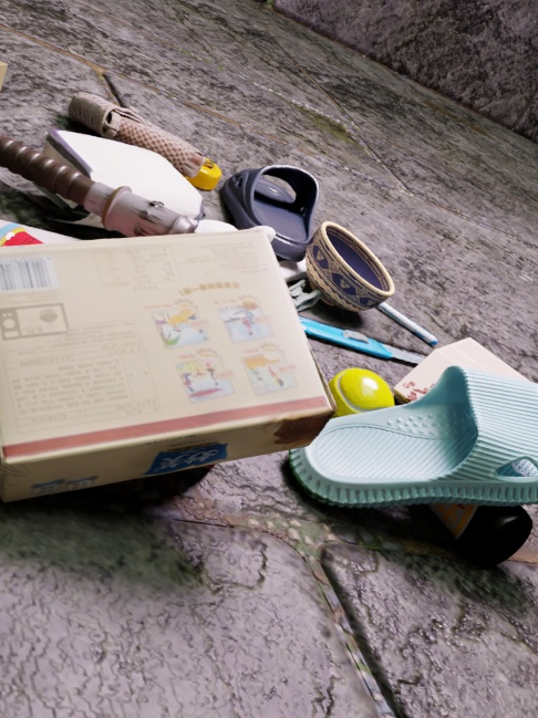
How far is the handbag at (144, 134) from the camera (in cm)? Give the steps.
Endpoints: (69, 101), (203, 164)
Real span ≈ 17.3 cm
Apparent span = sqrt((203 - 69)^2 + (164 - 101)^2) = 148 px
Focal length ≈ 1020 px
Distance from the camera = focal length * real span / apparent span = 1020 * 17.3 / 148 = 119.2 cm
